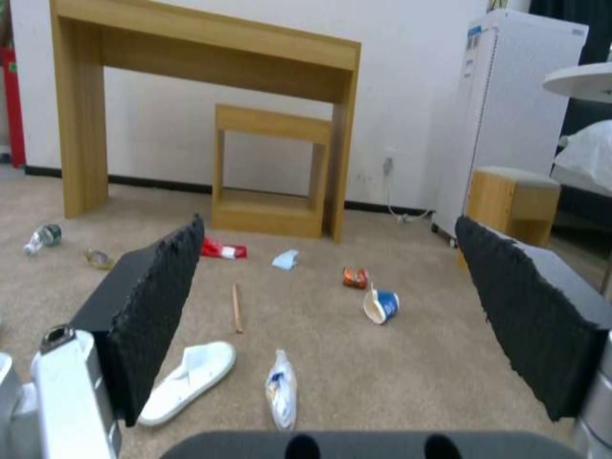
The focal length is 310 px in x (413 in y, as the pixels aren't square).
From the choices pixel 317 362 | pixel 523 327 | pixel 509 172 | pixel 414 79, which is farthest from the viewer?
pixel 414 79

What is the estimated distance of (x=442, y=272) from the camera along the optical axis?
1.503 meters

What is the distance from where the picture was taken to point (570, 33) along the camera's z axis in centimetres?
159.8

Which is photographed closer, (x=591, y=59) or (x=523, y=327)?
(x=523, y=327)

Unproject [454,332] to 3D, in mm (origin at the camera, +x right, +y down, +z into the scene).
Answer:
(519, 266, 1069)

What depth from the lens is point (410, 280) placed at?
4.484 ft

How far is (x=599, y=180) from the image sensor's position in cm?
205.9

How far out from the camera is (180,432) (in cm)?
61.7

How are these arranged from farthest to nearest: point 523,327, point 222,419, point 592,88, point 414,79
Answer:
point 414,79
point 592,88
point 222,419
point 523,327

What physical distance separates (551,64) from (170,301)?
2.149 meters

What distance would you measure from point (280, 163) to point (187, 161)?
61.5 cm

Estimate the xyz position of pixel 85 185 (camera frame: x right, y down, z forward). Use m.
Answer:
(-1.105, -0.173, 1.532)

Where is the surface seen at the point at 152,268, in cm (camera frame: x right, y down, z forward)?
(-4.1, 0.7, 8.3)

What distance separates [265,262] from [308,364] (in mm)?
545

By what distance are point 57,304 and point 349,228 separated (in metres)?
1.408

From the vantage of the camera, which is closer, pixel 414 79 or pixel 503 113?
pixel 503 113

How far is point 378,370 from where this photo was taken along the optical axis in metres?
0.854

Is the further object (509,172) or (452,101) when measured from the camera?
(452,101)

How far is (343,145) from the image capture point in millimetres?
1528

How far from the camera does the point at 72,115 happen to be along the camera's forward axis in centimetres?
138.0

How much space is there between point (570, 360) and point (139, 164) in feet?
7.417

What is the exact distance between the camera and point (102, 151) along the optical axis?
1.680 meters

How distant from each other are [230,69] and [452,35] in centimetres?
153.3
